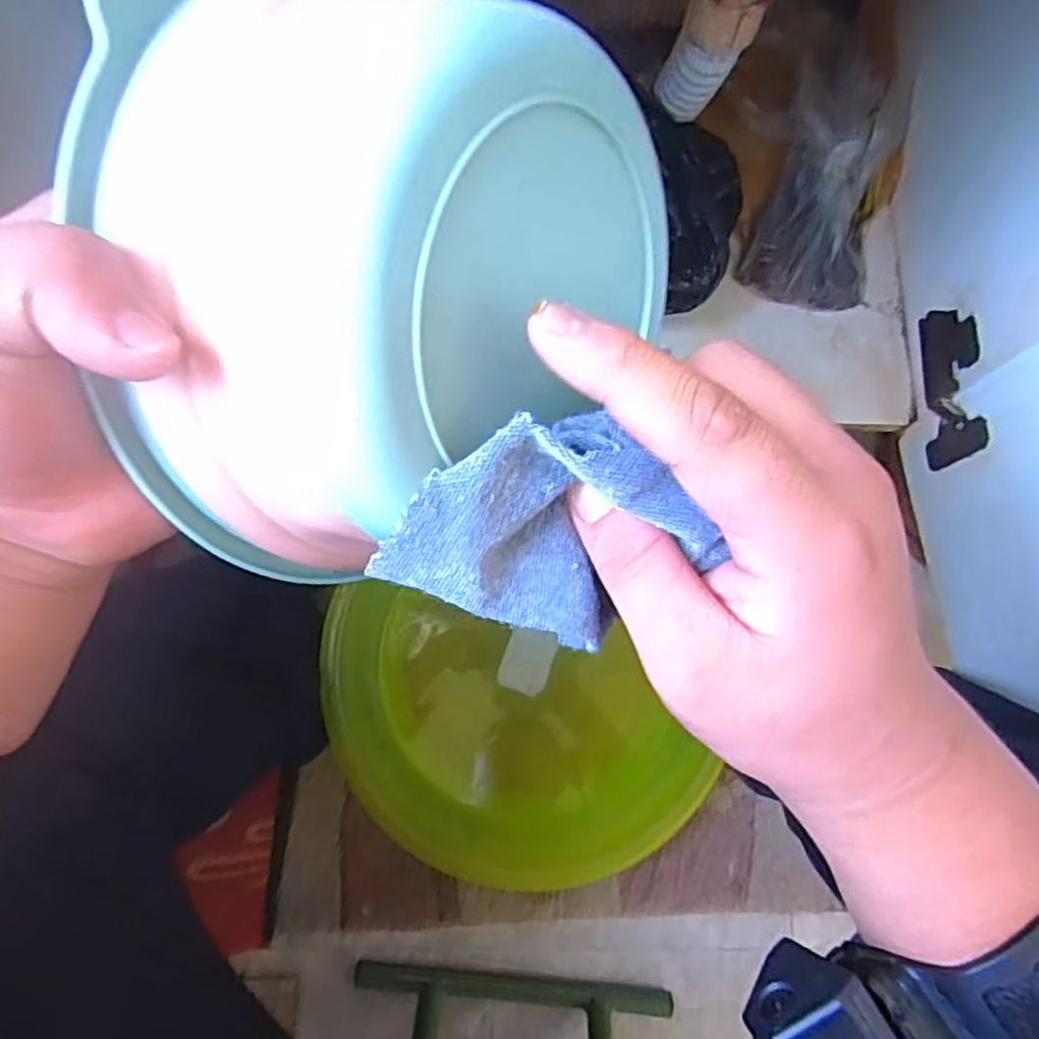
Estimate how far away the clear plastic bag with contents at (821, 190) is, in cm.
55.5
